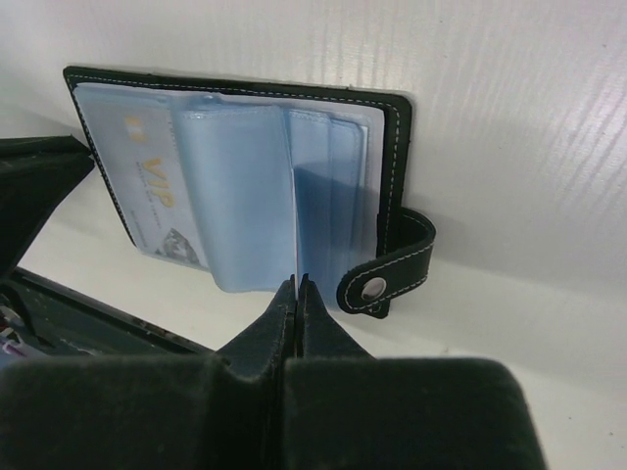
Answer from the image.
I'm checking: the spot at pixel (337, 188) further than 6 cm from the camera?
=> yes
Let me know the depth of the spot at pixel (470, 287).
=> About 15.6 cm.
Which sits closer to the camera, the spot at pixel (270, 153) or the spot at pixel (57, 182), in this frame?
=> Looks like the spot at pixel (270, 153).
